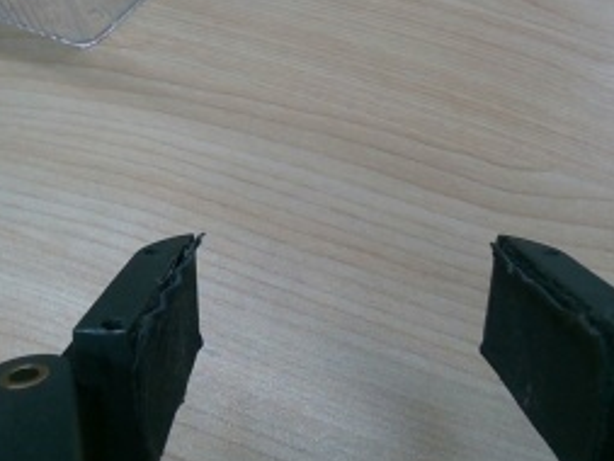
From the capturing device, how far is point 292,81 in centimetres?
19.6

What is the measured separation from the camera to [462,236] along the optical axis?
0.520ft

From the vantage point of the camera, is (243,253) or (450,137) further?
(450,137)

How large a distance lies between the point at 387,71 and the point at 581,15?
0.09 metres

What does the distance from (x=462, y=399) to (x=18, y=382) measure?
104 mm

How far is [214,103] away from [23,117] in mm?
69

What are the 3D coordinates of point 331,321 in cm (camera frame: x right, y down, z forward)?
(0.7, 2.5, 14.4)

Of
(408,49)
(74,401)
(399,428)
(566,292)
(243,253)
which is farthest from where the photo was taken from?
(408,49)

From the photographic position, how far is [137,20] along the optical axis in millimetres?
217

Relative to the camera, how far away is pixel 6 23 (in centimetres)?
21.6

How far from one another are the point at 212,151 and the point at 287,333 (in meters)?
0.07

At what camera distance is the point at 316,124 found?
0.18m

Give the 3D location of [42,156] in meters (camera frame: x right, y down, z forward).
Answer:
(-0.090, -0.025, 0.177)

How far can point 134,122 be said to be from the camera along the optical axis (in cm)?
18.5

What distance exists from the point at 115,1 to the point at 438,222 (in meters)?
0.15

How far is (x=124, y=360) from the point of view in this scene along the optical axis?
0.07 meters

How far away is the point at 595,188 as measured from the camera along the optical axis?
168mm

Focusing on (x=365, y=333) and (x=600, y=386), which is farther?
(x=365, y=333)

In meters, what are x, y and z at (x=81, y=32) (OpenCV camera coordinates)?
(-0.088, -0.077, 0.203)

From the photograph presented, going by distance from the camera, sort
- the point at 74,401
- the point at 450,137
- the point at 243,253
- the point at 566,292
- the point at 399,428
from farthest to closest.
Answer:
1. the point at 450,137
2. the point at 243,253
3. the point at 399,428
4. the point at 566,292
5. the point at 74,401

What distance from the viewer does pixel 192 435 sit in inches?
5.01

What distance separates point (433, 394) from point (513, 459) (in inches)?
0.90

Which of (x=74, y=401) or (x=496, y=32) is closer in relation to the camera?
(x=74, y=401)
